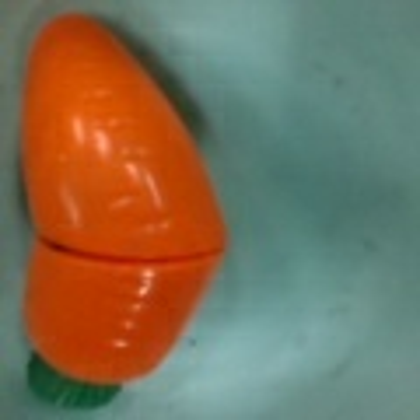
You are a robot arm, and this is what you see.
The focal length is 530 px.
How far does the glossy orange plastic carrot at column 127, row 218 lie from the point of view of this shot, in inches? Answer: 3 in
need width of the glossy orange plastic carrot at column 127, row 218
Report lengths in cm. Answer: 3 cm
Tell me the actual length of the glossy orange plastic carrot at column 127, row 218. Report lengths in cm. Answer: 6 cm
